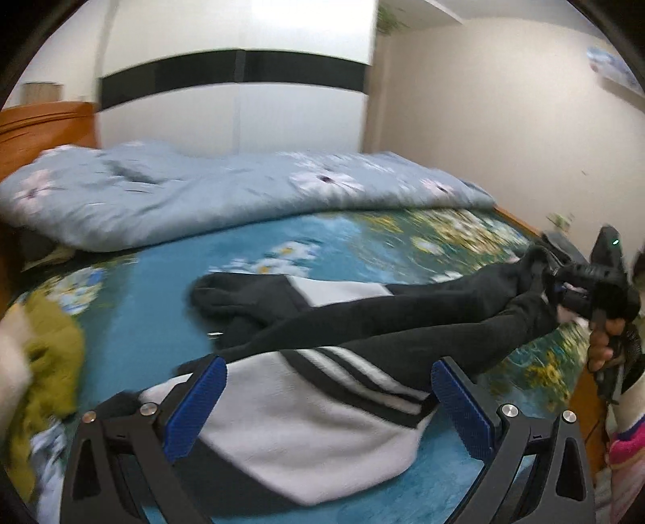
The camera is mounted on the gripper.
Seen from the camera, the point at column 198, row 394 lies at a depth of 0.081 meters.
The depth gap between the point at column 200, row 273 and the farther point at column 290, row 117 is 1.051 meters.
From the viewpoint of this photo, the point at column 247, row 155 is 1.199 meters away.
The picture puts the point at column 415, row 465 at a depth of 0.192 meters.
